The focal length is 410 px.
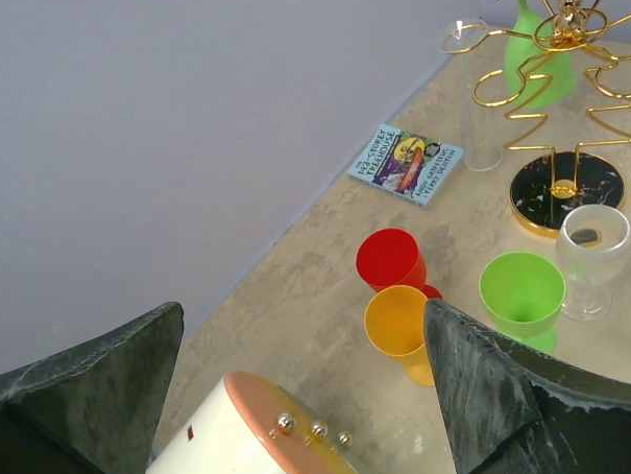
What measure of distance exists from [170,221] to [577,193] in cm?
64.9

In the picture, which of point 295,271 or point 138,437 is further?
point 295,271

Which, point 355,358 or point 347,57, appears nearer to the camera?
point 355,358

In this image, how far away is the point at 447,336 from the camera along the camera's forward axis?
0.120 metres

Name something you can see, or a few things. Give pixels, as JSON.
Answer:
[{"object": "clear glass", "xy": [482, 144]}]

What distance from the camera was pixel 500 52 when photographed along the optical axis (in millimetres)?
856

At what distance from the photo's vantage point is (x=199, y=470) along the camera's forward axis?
1.214 ft

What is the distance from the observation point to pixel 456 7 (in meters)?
0.897

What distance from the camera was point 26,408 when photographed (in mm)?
70

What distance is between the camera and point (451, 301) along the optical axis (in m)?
0.616

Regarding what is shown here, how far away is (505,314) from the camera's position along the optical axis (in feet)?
1.602

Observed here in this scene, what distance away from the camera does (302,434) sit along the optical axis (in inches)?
17.02

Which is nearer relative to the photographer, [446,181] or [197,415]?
[197,415]

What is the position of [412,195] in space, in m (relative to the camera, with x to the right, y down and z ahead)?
(0.176, -0.075, 0.733)

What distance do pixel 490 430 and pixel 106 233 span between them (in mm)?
660

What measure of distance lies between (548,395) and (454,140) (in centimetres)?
78.1

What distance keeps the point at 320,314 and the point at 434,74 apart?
602 mm

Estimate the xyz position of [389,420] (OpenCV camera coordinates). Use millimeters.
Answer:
(104, 257, 562)
